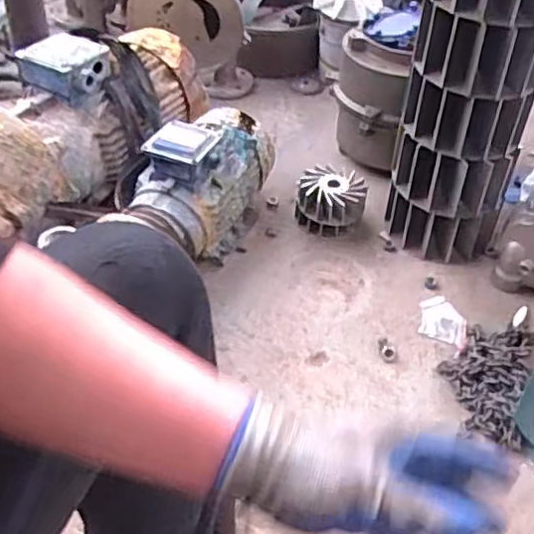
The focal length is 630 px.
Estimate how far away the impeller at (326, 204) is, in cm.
130.5
